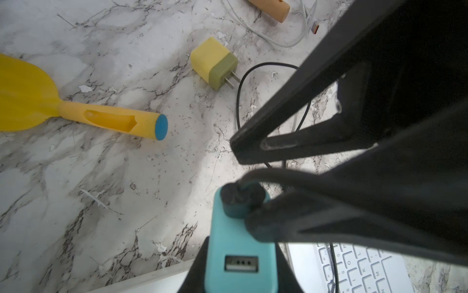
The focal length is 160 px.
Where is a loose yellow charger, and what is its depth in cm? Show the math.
Position in the image: (214, 63)
Endpoints: (202, 79), (229, 51)
Apparent size = √((229 - 202)² + (79 - 51)²) = 39 px
True size ≈ 4.5 cm
Depth = focal length · true size / apparent size = 160 · 4.5 / 39 = 18.5 cm
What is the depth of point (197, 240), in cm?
17.3
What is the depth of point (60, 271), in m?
0.14
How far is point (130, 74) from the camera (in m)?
0.20
